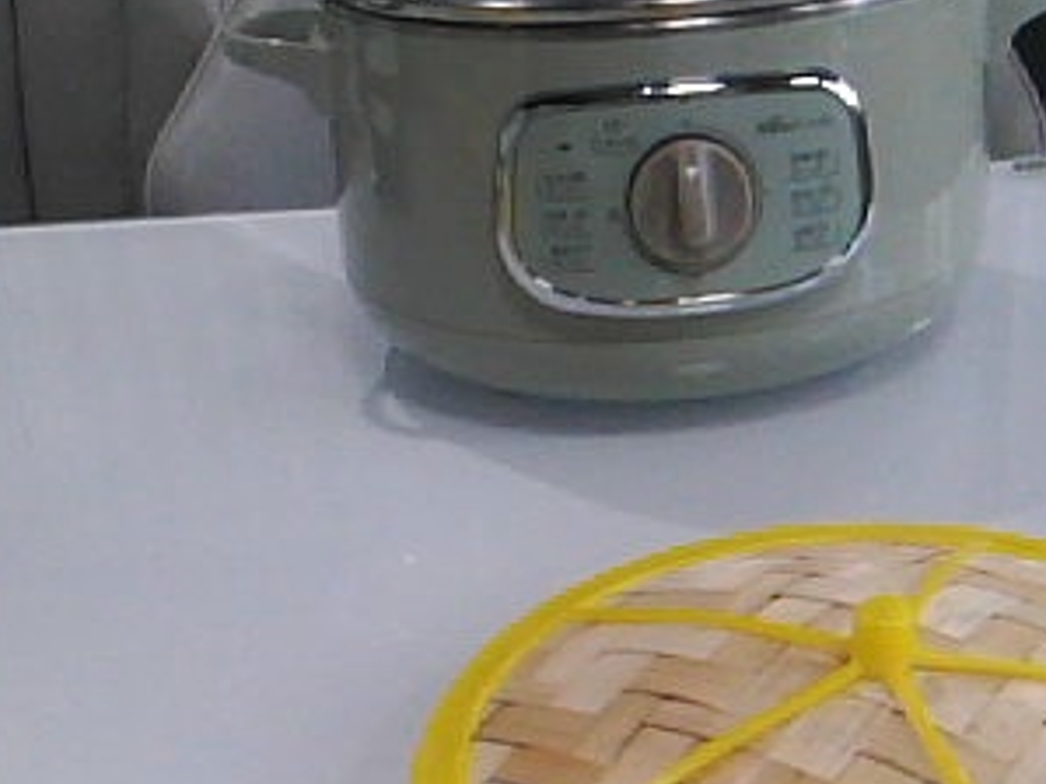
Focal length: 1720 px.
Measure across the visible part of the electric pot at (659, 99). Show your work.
Real size ≈ 24.7 cm
Edge pixels: (307, 11), (976, 225)
Apparent size = √((976 - 307)² + (225 - 11)²) = 702 px
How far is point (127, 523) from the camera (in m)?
0.564
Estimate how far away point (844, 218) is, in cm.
56.1
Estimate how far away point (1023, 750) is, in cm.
36.5
